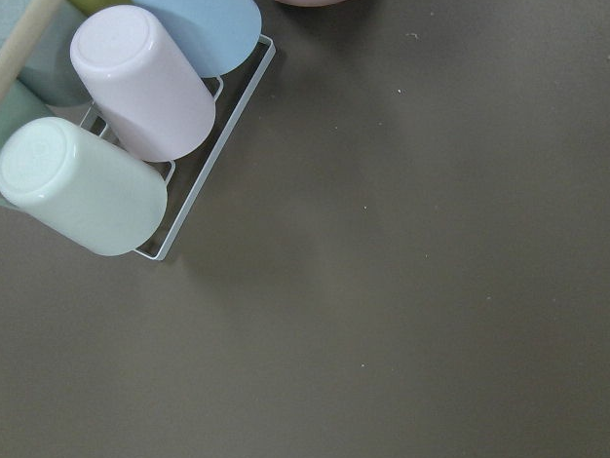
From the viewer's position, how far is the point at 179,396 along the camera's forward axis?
38.7cm

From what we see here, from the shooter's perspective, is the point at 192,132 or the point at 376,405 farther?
the point at 376,405

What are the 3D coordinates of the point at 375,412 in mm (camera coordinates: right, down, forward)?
(57, 149, 367)

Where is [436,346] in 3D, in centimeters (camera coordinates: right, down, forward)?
(10.7, 9.6, 37.0)

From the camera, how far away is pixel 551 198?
0.377 metres

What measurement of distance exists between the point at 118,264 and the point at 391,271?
243mm

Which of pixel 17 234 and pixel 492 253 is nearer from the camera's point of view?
pixel 492 253

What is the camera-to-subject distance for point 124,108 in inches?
11.15

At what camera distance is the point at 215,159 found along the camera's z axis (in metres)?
0.414

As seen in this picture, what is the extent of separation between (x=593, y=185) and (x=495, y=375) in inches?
6.96

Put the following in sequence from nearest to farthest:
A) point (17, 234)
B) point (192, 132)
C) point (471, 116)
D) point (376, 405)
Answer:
point (192, 132), point (376, 405), point (471, 116), point (17, 234)

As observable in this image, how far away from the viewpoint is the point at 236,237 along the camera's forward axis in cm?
40.2

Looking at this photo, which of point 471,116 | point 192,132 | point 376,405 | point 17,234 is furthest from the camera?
point 17,234

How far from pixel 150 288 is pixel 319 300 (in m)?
0.151

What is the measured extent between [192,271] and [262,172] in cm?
10.8

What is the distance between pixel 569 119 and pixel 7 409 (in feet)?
1.816

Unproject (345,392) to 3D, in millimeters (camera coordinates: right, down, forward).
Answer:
(33, 134, 372)

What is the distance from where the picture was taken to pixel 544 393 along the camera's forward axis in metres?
0.355

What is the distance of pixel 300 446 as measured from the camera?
1.214ft

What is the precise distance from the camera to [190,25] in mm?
297

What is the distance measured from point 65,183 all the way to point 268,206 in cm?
17.8

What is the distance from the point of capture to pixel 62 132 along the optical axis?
0.859 ft
